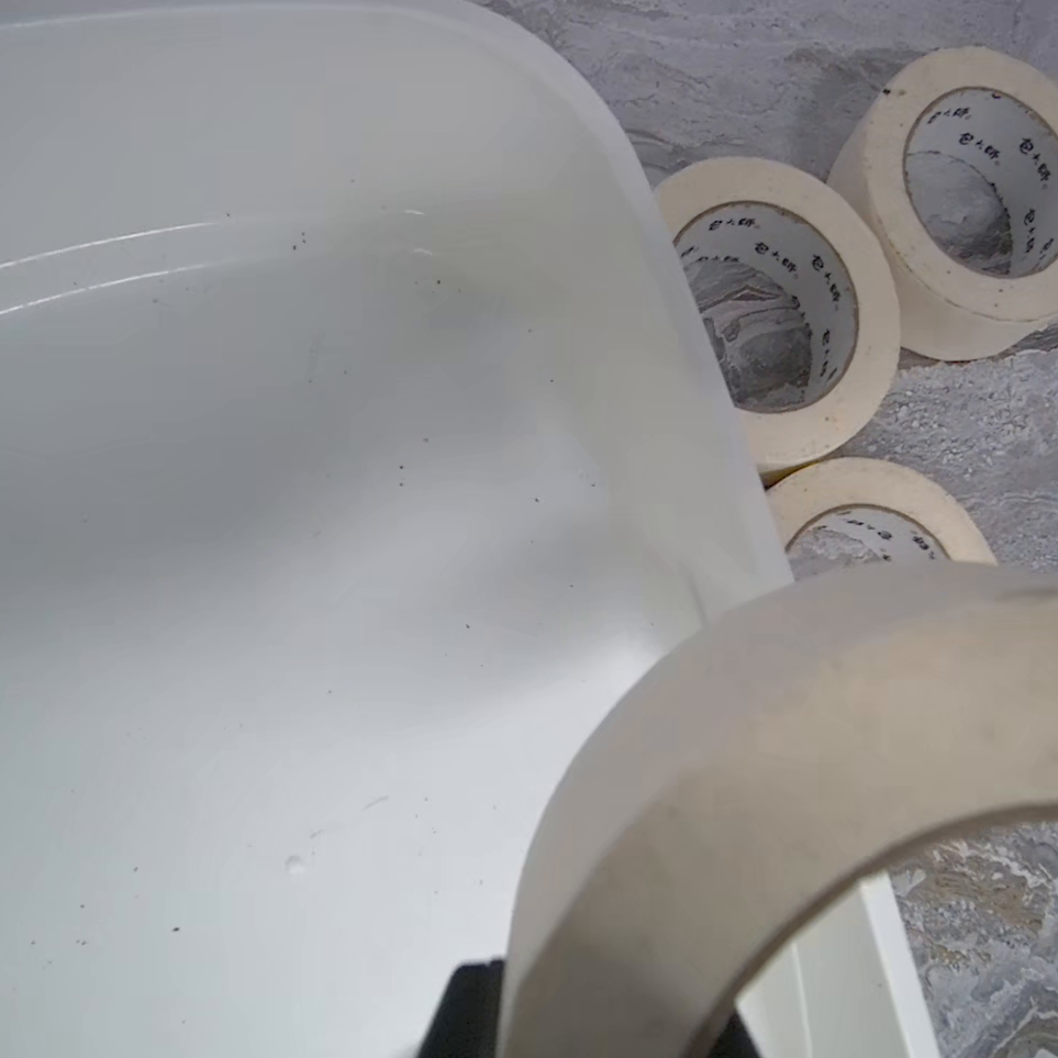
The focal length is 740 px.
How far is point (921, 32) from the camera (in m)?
0.349
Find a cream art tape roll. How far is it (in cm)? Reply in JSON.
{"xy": [970, 166], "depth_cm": 34.4}
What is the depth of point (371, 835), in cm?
26.2
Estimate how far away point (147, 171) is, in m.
0.244
